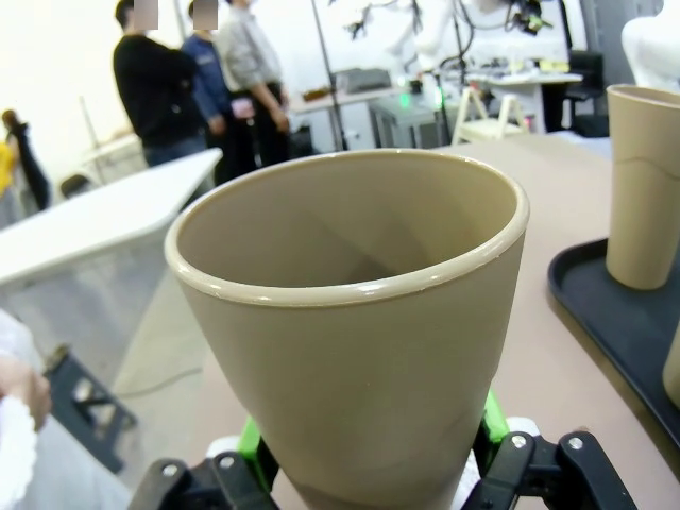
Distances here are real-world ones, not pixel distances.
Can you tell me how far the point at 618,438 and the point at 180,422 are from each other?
1.44 m

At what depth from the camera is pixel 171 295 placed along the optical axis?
6.810 ft

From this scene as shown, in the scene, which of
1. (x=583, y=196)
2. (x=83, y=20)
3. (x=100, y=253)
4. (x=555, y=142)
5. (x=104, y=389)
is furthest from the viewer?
(x=83, y=20)

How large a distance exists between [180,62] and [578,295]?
1.64 m

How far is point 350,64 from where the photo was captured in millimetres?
2511

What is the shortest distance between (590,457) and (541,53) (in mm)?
2182

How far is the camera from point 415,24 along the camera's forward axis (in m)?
2.23

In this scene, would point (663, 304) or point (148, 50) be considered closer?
point (663, 304)

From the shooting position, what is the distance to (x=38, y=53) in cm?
226.5

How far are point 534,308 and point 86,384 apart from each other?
1465 millimetres

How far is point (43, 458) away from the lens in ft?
0.88

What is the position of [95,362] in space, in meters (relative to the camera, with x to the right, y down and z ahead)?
(-1.227, 0.509, 1.633)

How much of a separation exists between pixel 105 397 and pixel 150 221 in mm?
914

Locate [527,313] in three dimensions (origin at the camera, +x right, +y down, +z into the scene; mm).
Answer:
(146, 41, 278)

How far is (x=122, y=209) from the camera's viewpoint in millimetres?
833

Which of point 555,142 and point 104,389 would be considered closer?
point 555,142

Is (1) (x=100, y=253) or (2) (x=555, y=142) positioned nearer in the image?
(2) (x=555, y=142)

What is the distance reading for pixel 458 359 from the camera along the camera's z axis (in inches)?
2.60

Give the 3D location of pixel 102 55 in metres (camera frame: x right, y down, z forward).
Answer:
(-1.956, -1.691, 2.454)

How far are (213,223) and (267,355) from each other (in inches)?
1.88

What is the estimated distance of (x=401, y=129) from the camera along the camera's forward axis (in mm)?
2280

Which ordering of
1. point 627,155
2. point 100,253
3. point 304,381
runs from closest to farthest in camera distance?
1. point 304,381
2. point 627,155
3. point 100,253

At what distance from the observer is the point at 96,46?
7.883 feet
